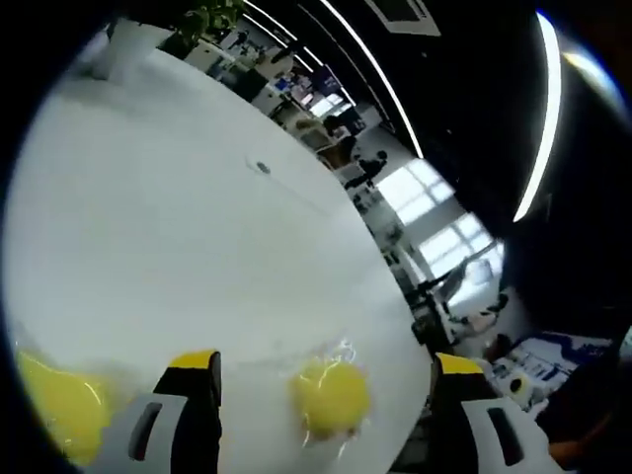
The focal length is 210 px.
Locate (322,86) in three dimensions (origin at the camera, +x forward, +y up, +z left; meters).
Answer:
(2.341, 2.505, 0.064)

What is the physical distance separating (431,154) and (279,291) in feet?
17.70

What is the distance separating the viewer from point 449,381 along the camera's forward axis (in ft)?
0.23

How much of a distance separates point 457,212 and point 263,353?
4941 millimetres

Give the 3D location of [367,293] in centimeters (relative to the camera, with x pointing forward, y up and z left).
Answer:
(49.9, -9.3, -10.0)

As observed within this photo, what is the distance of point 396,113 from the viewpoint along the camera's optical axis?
4.05 meters

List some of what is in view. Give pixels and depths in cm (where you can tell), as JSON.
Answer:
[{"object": "square block", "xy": [59, 405]}, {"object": "round block", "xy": [331, 396], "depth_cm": 15.5}]

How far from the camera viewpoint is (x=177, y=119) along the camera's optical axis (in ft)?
0.76

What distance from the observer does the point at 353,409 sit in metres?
0.16

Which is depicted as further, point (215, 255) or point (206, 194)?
point (206, 194)

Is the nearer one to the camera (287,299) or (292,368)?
(292,368)

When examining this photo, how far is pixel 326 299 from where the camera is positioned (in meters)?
0.33

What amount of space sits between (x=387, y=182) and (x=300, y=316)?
531.4 centimetres

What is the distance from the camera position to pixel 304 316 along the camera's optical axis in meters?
0.26

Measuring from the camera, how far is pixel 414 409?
0.34 m

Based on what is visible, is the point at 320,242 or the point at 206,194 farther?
the point at 320,242

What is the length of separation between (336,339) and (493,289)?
4299 mm

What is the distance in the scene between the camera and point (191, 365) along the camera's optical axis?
0.07 meters
